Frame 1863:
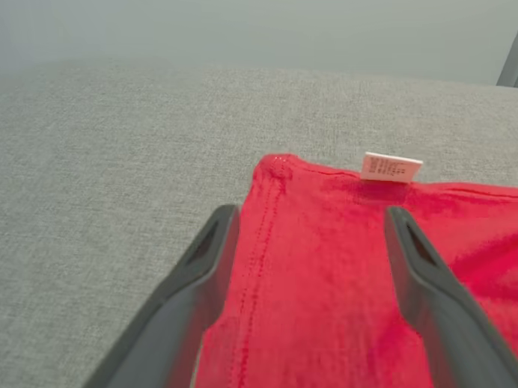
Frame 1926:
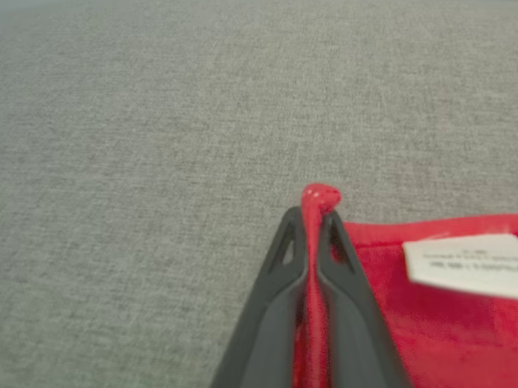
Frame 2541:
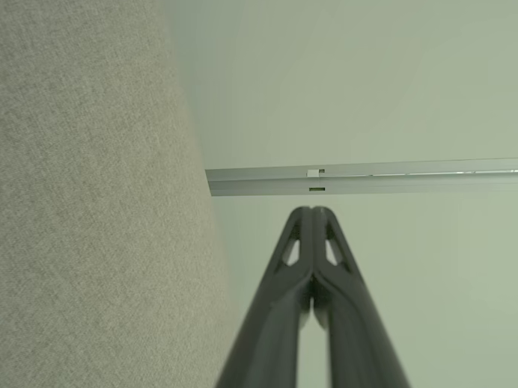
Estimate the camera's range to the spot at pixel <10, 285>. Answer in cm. 17.2 centimetres or so.
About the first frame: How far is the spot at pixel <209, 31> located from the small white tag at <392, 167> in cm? Best guess: 52.8 centimetres.
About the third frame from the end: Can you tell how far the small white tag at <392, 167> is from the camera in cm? Around 17.9 centimetres.
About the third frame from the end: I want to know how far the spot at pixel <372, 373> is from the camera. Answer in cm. Around 12.6 centimetres.
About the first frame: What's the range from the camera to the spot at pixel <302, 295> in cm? About 15.0 centimetres.
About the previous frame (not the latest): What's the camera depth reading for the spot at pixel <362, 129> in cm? About 13.2 centimetres.
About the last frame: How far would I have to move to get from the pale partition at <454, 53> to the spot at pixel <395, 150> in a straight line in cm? It's about 20.0 centimetres.
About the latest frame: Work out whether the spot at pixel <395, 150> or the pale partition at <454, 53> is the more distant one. My answer is the spot at pixel <395, 150>.
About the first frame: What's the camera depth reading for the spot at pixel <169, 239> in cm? The spot at pixel <169, 239> sits about 18.0 centimetres away.
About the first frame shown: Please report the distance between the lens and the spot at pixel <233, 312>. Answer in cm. Roughly 14.6 centimetres.
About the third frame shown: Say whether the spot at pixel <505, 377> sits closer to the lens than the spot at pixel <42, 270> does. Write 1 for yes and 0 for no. 0
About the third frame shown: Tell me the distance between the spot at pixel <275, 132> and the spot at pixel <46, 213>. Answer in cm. Roughly 56.4 centimetres in a straight line.
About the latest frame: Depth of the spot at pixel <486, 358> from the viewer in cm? I'd say 96.6 centimetres.
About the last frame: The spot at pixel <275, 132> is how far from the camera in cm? Depth: 72.3 centimetres.
